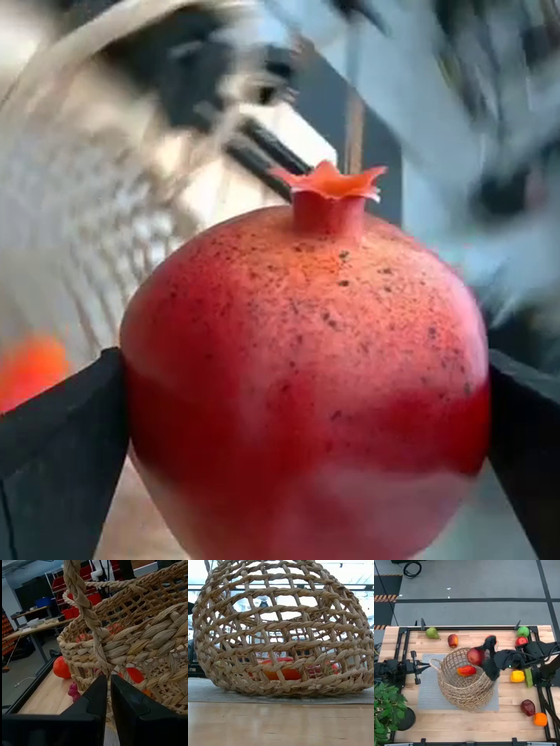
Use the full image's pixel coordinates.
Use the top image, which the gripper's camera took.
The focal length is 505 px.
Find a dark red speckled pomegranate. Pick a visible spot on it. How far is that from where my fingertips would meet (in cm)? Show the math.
Where the fingertips would meet: pixel (311, 369), depth ≈ 10.9 cm
Dark red speckled pomegranate: pixel (305, 387), depth ≈ 7.9 cm
Ahead = object depth − fingertip depth = 7.9 − 10.9 = -3.0 cm
Right of the fingertips ≈ -0.4 cm
Down from the fingertips ≈ -0.2 cm
Total distance = √(ahead² + right² + down²) = √((-3.0)² + (-0.4)² + (-0.2)²) = 3.0 cm
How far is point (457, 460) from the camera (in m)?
0.086
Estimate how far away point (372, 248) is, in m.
0.091
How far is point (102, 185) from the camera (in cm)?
52.3
